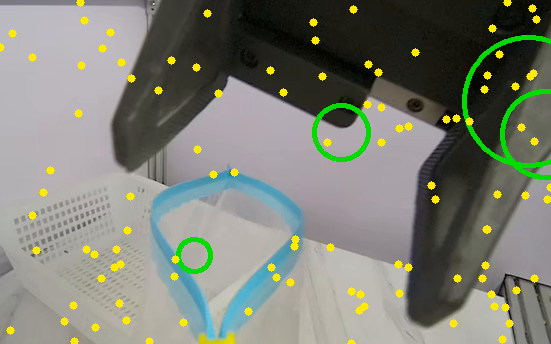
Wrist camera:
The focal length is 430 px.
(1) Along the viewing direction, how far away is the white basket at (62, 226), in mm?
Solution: The depth is 633 mm.
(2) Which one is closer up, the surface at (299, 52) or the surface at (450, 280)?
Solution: The surface at (450, 280) is closer to the camera.
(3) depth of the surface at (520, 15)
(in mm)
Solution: It's roughly 123 mm from the lens.
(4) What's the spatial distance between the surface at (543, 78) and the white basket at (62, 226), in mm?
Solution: Best guess: 667 mm.
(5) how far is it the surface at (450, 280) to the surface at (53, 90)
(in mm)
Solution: Around 708 mm, point to point.
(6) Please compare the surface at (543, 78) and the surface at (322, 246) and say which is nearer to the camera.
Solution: It looks like the surface at (543, 78) is nearer.
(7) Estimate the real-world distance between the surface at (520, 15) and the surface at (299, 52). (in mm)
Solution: Around 64 mm.
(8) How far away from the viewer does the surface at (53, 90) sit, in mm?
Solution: Roughly 662 mm.
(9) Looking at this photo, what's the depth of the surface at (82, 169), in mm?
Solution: 759 mm from the camera.
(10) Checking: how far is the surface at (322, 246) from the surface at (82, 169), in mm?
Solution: About 464 mm, straight-line.
